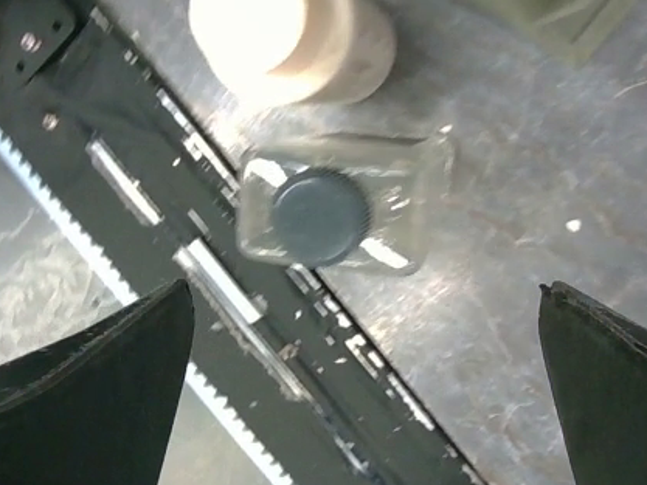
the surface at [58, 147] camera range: 43.6 centimetres
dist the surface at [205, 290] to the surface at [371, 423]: 14.8 centimetres
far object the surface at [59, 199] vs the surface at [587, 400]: the surface at [59, 199]
